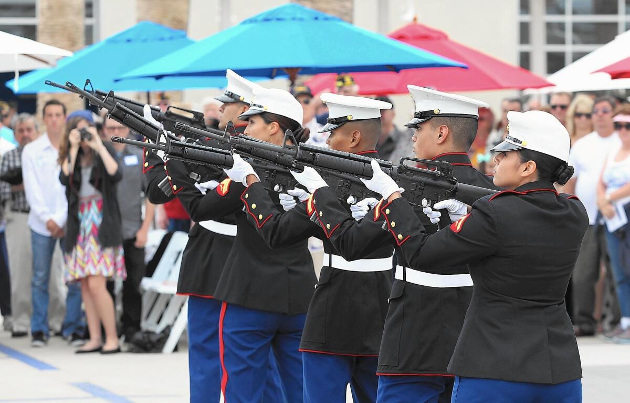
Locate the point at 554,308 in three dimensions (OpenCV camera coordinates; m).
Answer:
(0.84, 0.37, 7.39)

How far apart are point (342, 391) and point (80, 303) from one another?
32.7 ft

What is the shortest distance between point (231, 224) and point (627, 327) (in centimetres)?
808

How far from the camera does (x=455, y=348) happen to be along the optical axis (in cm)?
747

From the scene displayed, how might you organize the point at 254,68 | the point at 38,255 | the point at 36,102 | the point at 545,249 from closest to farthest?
the point at 545,249 → the point at 254,68 → the point at 38,255 → the point at 36,102

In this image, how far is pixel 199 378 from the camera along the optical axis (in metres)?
10.9

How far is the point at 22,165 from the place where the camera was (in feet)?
61.6

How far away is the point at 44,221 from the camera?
18531mm

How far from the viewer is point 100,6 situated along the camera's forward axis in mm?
38781

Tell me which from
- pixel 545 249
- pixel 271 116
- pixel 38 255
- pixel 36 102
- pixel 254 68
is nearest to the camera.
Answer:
pixel 545 249

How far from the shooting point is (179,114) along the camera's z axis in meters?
12.6

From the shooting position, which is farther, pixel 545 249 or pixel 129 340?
pixel 129 340

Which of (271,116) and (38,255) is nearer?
(271,116)

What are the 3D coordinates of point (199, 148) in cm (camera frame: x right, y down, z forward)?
(-54, -25, 991)

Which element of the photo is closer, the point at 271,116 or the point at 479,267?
the point at 479,267

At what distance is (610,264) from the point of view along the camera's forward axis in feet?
61.8

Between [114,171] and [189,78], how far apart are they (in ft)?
10.4

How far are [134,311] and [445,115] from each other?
32.2 ft

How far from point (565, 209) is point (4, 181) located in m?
12.2

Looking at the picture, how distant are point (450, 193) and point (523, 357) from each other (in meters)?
1.25

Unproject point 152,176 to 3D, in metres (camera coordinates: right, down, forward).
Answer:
(-0.94, -0.15, 12.21)

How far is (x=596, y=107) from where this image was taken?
19219 mm

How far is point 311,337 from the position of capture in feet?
29.9
